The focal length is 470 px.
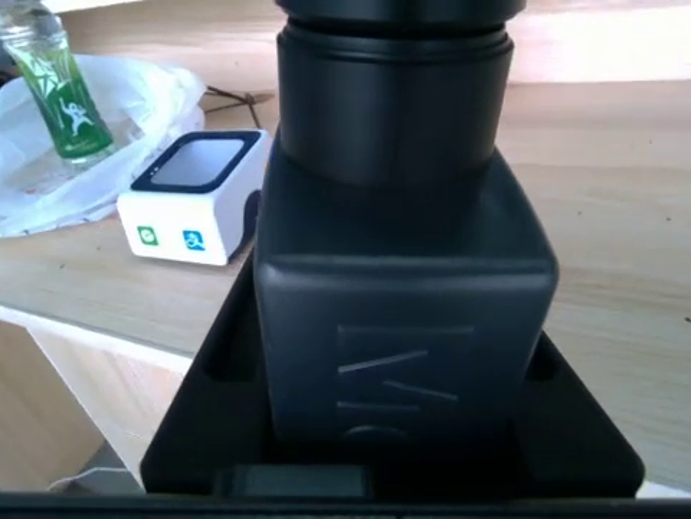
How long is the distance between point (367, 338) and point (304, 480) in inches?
0.79

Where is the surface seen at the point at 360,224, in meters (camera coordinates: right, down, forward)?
(0.002, -0.005, 0.063)

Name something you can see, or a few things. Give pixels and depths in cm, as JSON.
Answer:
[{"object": "black pump bottle", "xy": [392, 274], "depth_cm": 5.8}]

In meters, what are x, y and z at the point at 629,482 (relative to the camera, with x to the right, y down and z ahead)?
(0.040, 0.031, 0.067)

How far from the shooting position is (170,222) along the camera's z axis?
0.353m

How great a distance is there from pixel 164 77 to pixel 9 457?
3.627 ft

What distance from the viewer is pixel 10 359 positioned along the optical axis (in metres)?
1.122

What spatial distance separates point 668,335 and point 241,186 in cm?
29.7

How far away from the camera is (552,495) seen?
0.066 meters

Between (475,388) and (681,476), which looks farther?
(681,476)

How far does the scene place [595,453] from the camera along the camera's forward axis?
7.0cm

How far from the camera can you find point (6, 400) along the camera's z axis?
44.47 inches

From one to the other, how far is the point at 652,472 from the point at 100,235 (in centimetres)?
45.0

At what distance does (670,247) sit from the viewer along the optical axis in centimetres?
31.0

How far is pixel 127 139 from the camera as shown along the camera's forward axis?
24.72 inches

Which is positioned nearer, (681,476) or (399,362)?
(399,362)

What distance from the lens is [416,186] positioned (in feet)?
0.225
